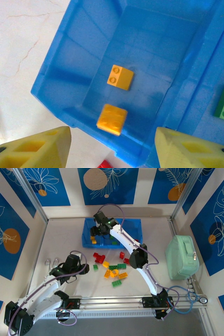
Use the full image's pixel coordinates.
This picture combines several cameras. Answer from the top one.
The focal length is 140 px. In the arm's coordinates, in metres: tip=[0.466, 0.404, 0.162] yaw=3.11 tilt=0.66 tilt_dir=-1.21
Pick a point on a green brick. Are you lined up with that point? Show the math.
Green brick: pixel (220, 106)
Spot straight below the gripper: (136, 115)
Gap right in the picture ≈ 0.113 m
Gap up in the picture ≈ 0.017 m
Picture right, in the arm's axes = (cos(yaw), sin(yaw)) = (cos(3.11), sin(3.11)) = (-1.000, 0.032)
Picture up, in the arm's axes = (-sin(yaw), cos(yaw)) = (-0.032, -1.000)
Move = gap right × picture right + gap up × picture up = 0.113 × (-1.000, 0.032) + 0.017 × (-0.032, -1.000) = (-0.114, -0.013) m
Goal = tip + move = (0.466, 0.404) + (-0.114, -0.013) = (0.352, 0.391) m
Distance to move = √((-0.114)² + (-0.013)²) = 0.115 m
Lined up (within 0.02 m)? 0.115 ≥ 0.02, so no
